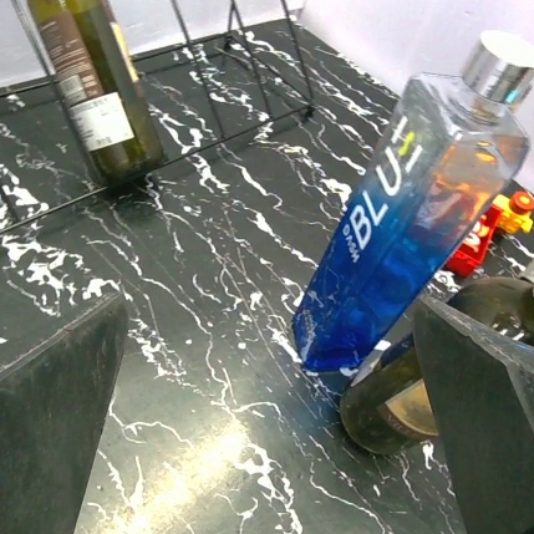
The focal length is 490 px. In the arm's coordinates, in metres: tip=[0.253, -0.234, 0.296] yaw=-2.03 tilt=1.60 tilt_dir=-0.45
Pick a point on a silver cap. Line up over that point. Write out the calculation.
Silver cap: pixel (504, 62)
Spot straight below the gripper: (183, 520)
Gap right in the image ≈ 0.106 m
Gap up in the image ≈ 0.135 m
Image right, in the arm's axes = (cos(yaw), sin(yaw)) = (cos(-2.03), sin(-2.03)) = (-0.443, -0.896)
Image up, in the arm's axes = (-sin(yaw), cos(yaw)) = (0.896, -0.443)
Move = gap right · image right + gap up · image up = 0.106 · (-0.443, -0.896) + 0.135 · (0.896, -0.443) = (0.074, -0.155) m
Target = tip + move = (0.253, -0.234) + (0.074, -0.155) = (0.327, -0.389) m
Distance to move = √(0.074² + (-0.155)²) = 0.172 m
Lined up before the move (within 0.02 m)? 0.172 ≥ 0.02, so no
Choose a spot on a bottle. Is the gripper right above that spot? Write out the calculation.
Bottle: pixel (70, 8)
Spot straight below the gripper: (183, 520)
Gap right in the image ≈ -0.169 m
Gap up in the image ≈ 0.375 m
Image right, in the arm's axes = (cos(yaw), sin(yaw)) = (cos(-2.03), sin(-2.03)) = (-0.443, -0.896)
Image up, in the arm's axes = (-sin(yaw), cos(yaw)) = (0.896, -0.443)
Move = gap right · image right + gap up · image up = -0.169 · (-0.443, -0.896) + 0.375 · (0.896, -0.443) = (0.411, -0.015) m
Target = tip + move = (0.253, -0.234) + (0.411, -0.015) = (0.664, -0.249) m
Distance to move = √(0.411² + (-0.015)²) = 0.411 m
Lined up (within 0.02 m)? 0.411 ≥ 0.02, so no
